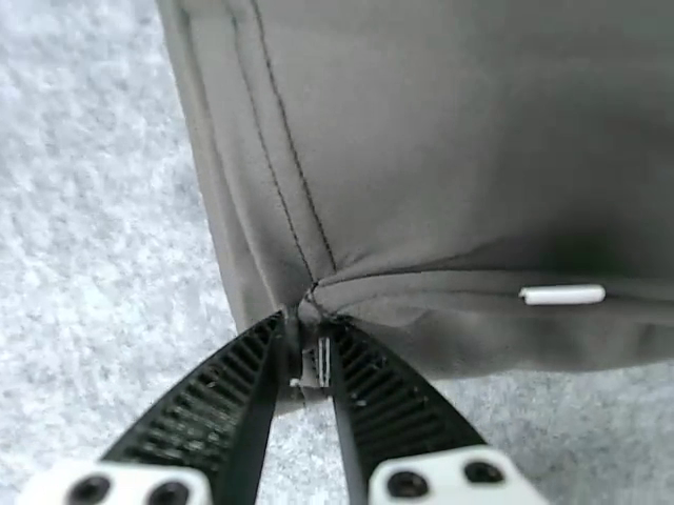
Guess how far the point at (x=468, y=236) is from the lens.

121 millimetres

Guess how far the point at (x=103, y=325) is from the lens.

135 millimetres

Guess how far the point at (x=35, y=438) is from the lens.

153 millimetres

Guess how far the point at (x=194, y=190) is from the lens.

119 millimetres

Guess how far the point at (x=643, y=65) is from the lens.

103 millimetres

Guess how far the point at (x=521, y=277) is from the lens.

125 millimetres

